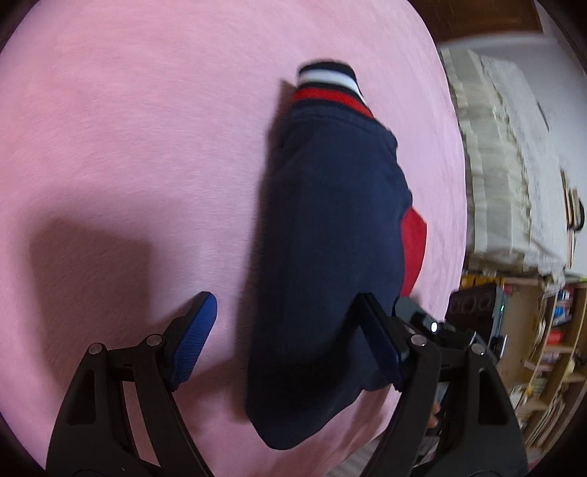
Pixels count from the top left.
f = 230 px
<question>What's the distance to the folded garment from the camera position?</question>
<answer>11.6 cm.</answer>
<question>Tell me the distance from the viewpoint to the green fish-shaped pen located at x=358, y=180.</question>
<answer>Not found.</answer>
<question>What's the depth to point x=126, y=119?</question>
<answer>8.0 cm.</answer>
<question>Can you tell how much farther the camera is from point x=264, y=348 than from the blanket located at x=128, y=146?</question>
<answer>3.3 cm.</answer>
